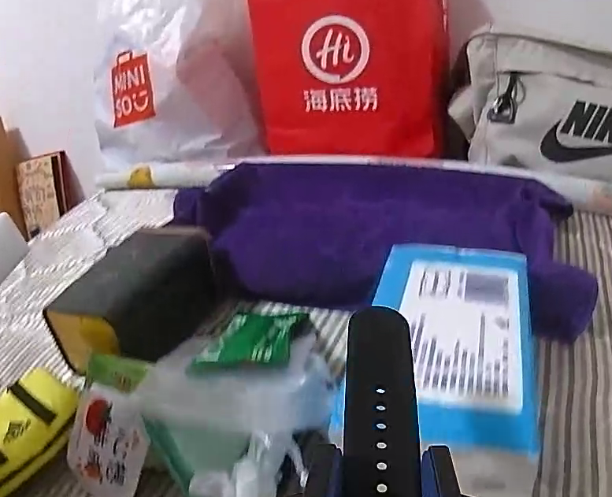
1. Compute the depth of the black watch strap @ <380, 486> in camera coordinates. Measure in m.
0.102
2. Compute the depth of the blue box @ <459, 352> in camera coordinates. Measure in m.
0.214
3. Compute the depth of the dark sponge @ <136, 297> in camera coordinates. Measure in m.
0.303
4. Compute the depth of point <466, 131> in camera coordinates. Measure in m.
0.559
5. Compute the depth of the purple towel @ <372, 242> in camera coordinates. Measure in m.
0.434
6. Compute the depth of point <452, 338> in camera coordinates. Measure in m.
0.223
